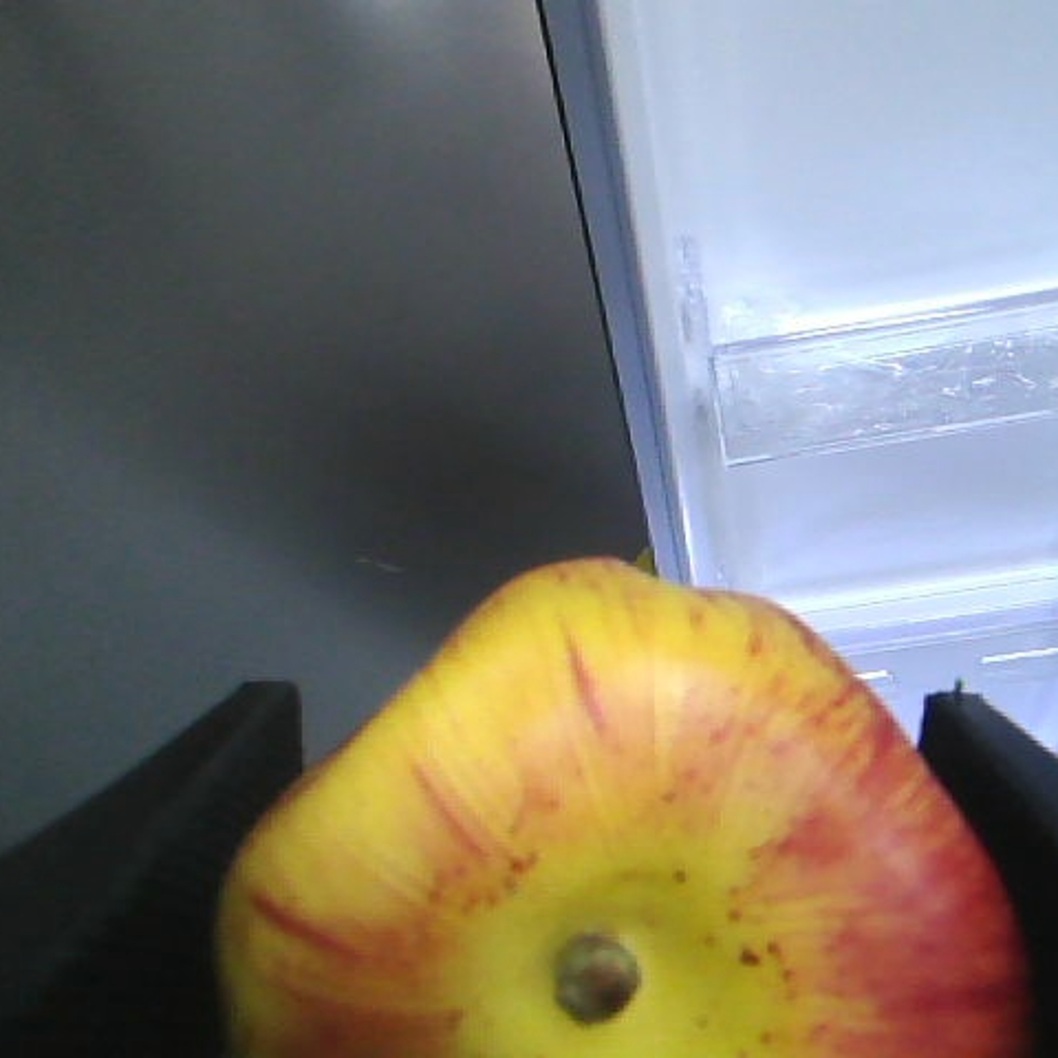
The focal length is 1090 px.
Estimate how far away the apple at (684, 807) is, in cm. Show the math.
Real size ≈ 5.7 cm
Opposite edges: (276, 807), (955, 807)
Apparent size = 955 - 276 = 679 px
Depth = focal length × real size / apparent size = 1090 × 5.7 / 679 = 9.2 cm
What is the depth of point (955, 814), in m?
0.095
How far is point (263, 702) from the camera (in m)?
0.110
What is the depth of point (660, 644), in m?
0.093
